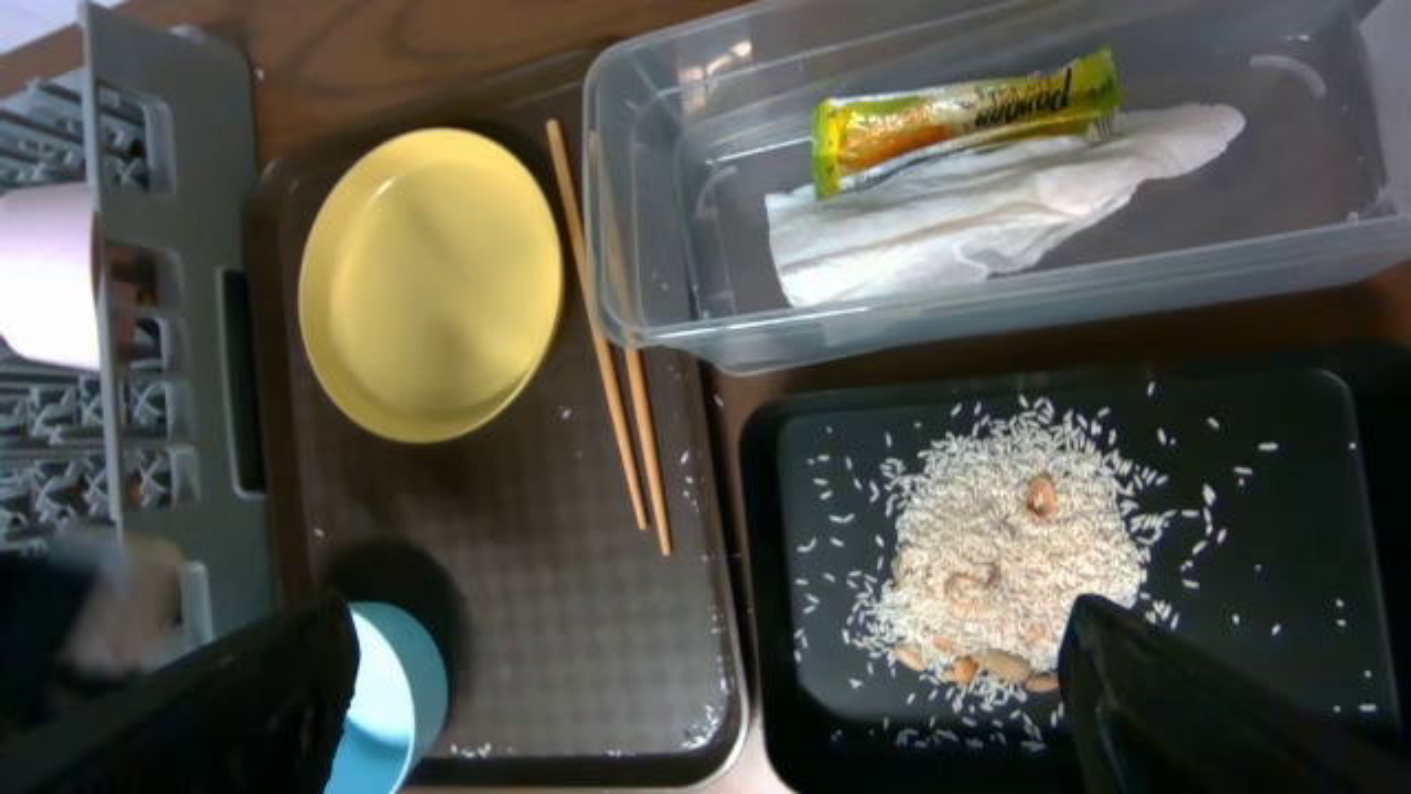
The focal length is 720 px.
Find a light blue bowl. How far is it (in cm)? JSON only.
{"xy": [393, 720], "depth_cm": 43.2}
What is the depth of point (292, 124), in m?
0.49
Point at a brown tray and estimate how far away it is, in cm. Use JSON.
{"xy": [472, 530], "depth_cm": 42.5}
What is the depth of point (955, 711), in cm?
33.9
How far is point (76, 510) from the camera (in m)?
0.52
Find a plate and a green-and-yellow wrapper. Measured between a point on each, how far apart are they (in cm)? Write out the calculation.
Plate: pixel (433, 254), depth ≈ 43.8 cm
Green-and-yellow wrapper: pixel (878, 131), depth ≈ 33.1 cm
Gap in the image plane ≈ 24.9 cm
Depth gap = 43.8 - 33.1 = 10.7 cm
Total distance = √(gap in the image plane² + depth gap²) = √(24.9² + 10.7²) = 27.1 cm
